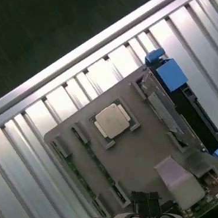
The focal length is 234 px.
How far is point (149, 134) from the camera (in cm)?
36.7
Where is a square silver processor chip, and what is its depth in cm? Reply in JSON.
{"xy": [112, 121], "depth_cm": 35.3}
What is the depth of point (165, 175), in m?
0.301
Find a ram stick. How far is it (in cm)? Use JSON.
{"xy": [97, 160], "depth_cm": 36.2}
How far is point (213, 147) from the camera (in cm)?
22.1
